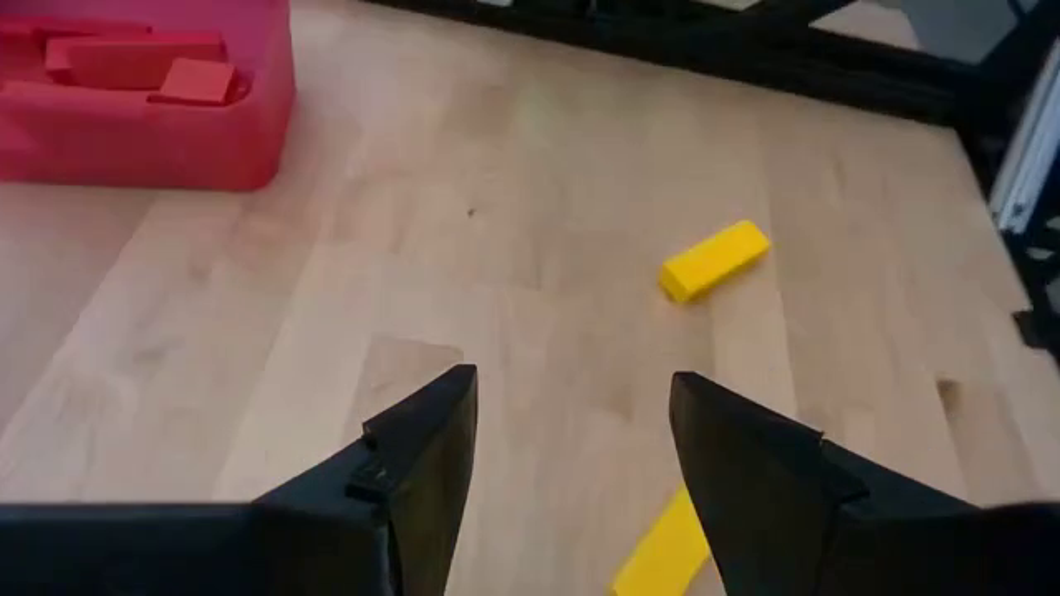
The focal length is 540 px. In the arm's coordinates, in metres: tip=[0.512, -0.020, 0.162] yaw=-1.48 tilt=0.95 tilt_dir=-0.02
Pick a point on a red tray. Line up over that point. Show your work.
Red tray: pixel (96, 141)
Spot straight below the gripper: (505, 540)
Error right in the picture ≈ -0.221 m
Error up in the picture ≈ 0.174 m
Picture right, in the arm's axes = (cos(yaw), sin(yaw)) = (cos(-1.48), sin(-1.48)) = (0.091, -0.996)
Picture up, in the arm's axes = (-sin(yaw), cos(yaw)) = (0.996, 0.091)
Move = error right × picture right + error up × picture up = -0.221 × (0.091, -0.996) + 0.174 × (0.996, 0.091) = (0.153, 0.236) m
New position = tip + move = (0.512, -0.020) + (0.153, 0.236) = (0.665, 0.216) m
Distance to move = √(0.153² + 0.236²) = 0.281 m
Lined up before the move (within 0.02 m)? 0.281 ≥ 0.02, so no
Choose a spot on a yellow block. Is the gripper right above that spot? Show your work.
Yellow block: pixel (737, 245)
Spot straight below the gripper: (505, 540)
Error right in the picture ≈ 0.136 m
Error up in the picture ≈ 0.167 m
Picture right, in the arm's axes = (cos(yaw), sin(yaw)) = (cos(-1.48), sin(-1.48)) = (0.091, -0.996)
Picture up, in the arm's axes = (-sin(yaw), cos(yaw)) = (0.996, 0.091)
Move = error right × picture right + error up × picture up = 0.136 × (0.091, -0.996) + 0.167 × (0.996, 0.091) = (0.179, -0.120) m
New position = tip + move = (0.512, -0.020) + (0.179, -0.120) = (0.691, -0.140) m
Distance to move = √(0.179² + (-0.120)²) = 0.216 m
Lined up (within 0.02 m)? 0.216 ≥ 0.02, so no
